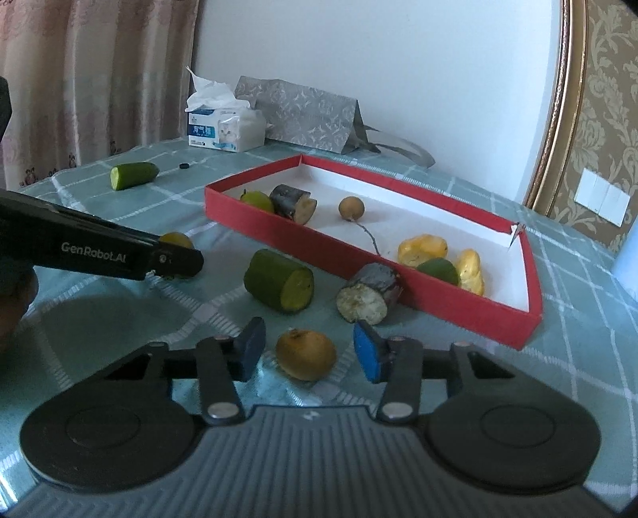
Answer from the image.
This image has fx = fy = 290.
Question: what is the distance from camera to pixel x=410, y=53 minus the distance to pixel x=518, y=298
Answer: 43.3 cm

Question: what is the distance from camera to pixel x=206, y=230 minus the distance to the brown longan at x=306, y=354
Answer: 15.1 cm

Question: what is the distance from camera to pixel x=225, y=118 minus the distance to pixel x=98, y=193
Answer: 17.6 cm

Question: what is the distance from camera to pixel x=481, y=93 minus the distance to pixel x=453, y=291
Answer: 42.4 cm

